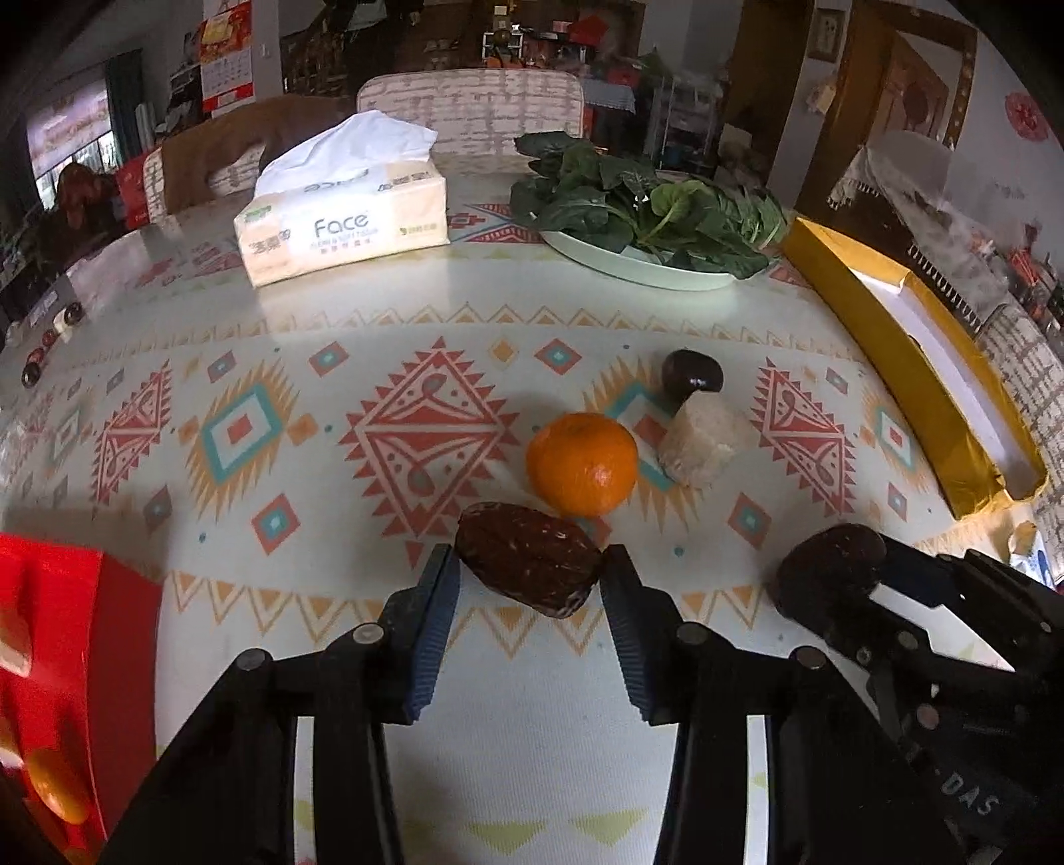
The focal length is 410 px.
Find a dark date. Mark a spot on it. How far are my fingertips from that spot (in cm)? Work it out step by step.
Where the fingertips would meet: pixel (530, 555), depth ≈ 13.1 cm
Dark date: pixel (532, 566), depth ≈ 10.7 cm
Ahead = object depth − fingertip depth = 10.7 − 13.1 = -2.4 cm
Right of the fingertips ≈ 0.1 cm
Down from the fingertips ≈ -0.3 cm
Total distance = √(ahead² + right² + down²) = √((-2.4)² + 0.1² + (-0.3)²) = 2.4 cm
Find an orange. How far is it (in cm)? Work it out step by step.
Pixel: (582, 464)
Edge pixels: (545, 425), (622, 502)
Size in pixels = √((622 − 545)² + (502 − 425)²) = 109 px
Physical size ≈ 3.4 cm
Distance from the camera = focal length × physical size / size in pixels = 410 × 3.4 / 109 = 12.8 cm
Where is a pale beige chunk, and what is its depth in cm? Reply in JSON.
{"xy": [704, 436], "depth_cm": 13.0}
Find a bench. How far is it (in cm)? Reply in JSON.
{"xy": [471, 111], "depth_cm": 53.2}
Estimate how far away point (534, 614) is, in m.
0.122
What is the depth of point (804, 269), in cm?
29.3
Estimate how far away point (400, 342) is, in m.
0.191
